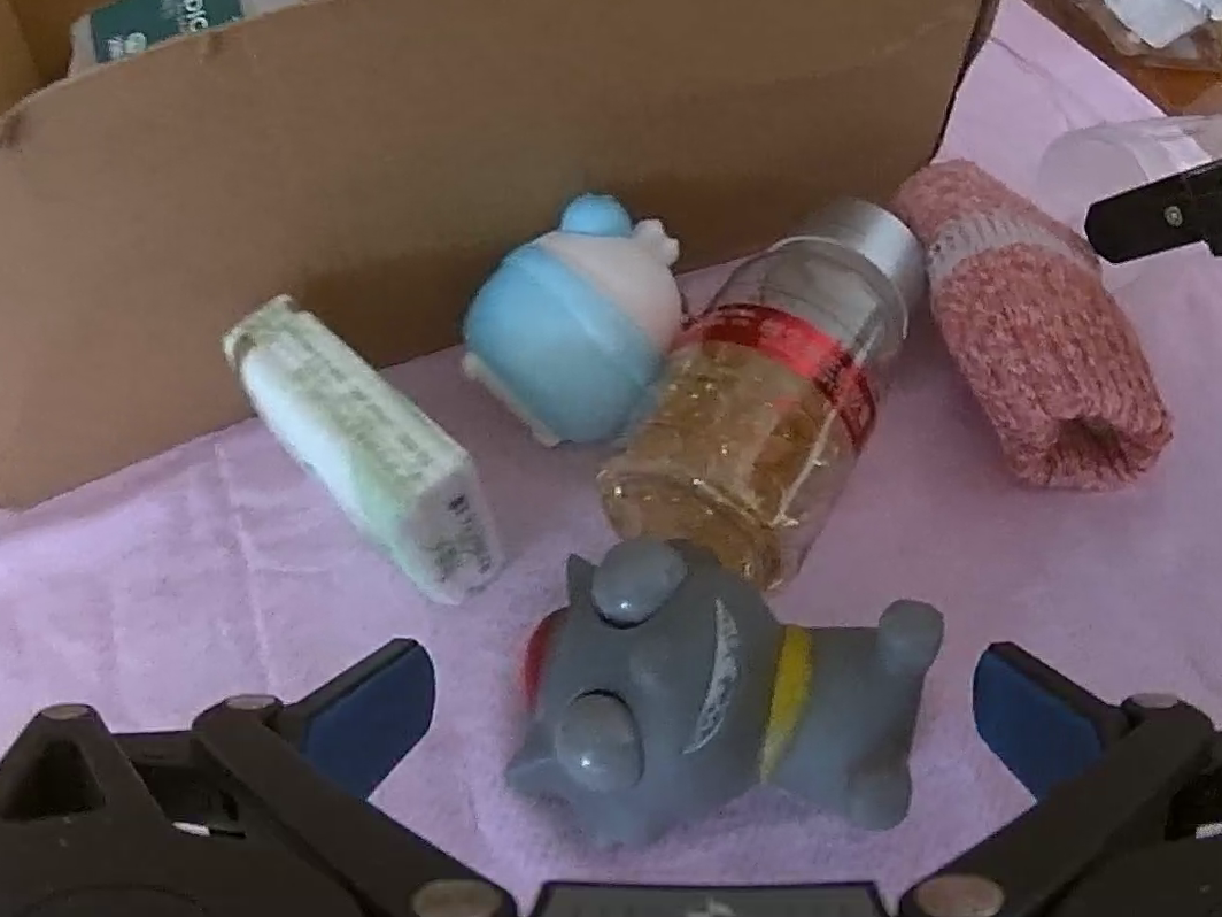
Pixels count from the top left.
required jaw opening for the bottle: 4.3 centimeters
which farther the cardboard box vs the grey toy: the cardboard box
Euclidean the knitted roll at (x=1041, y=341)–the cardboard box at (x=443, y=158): 13.1 centimeters
